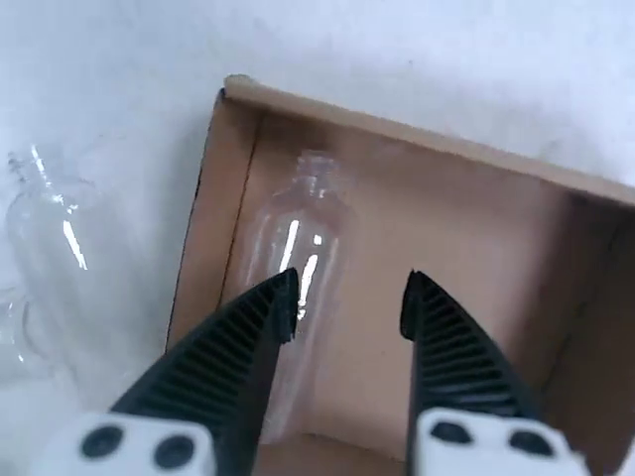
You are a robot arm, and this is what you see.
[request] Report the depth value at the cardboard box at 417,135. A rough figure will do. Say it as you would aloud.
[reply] one hundred twenty-nine millimetres
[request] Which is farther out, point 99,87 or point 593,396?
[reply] point 99,87
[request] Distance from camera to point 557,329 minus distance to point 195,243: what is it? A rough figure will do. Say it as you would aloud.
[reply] twenty-nine millimetres
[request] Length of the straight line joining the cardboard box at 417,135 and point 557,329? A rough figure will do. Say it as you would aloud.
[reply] one hundred twenty-one millimetres
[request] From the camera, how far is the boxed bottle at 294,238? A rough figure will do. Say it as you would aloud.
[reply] two hundred millimetres
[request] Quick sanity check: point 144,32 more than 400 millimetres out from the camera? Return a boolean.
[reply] false
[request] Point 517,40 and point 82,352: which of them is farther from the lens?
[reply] point 82,352
